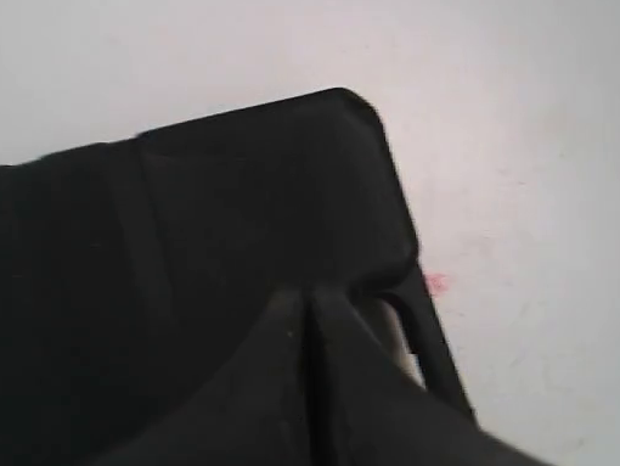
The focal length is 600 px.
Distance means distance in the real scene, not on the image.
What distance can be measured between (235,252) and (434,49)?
0.16 metres

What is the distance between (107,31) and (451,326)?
8.70 inches

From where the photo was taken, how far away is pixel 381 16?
0.998ft

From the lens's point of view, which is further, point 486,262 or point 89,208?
point 486,262

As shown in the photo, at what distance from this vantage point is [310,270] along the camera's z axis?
0.23m

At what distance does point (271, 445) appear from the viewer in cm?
6.4

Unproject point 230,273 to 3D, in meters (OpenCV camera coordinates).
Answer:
(-0.030, 0.015, 0.229)

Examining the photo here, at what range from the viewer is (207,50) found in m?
0.29

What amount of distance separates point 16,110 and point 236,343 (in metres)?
0.16

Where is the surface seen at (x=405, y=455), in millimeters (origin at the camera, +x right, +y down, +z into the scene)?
(10, 22, 63)

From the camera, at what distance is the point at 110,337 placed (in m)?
0.22

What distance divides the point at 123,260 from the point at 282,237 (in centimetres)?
6.0

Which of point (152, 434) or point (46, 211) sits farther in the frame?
point (46, 211)

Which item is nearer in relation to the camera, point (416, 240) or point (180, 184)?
point (180, 184)

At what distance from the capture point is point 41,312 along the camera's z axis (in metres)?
0.22

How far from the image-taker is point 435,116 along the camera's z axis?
0.992ft

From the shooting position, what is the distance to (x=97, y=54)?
11.36 inches

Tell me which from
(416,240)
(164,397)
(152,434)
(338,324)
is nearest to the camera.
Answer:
(152,434)

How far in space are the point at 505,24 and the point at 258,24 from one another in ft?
0.42

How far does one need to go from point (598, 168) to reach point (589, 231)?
3.3cm

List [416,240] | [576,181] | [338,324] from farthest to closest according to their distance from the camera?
1. [576,181]
2. [416,240]
3. [338,324]

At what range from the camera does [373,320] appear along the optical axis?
0.28m

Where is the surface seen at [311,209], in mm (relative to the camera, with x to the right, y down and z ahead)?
(1, -9, 239)
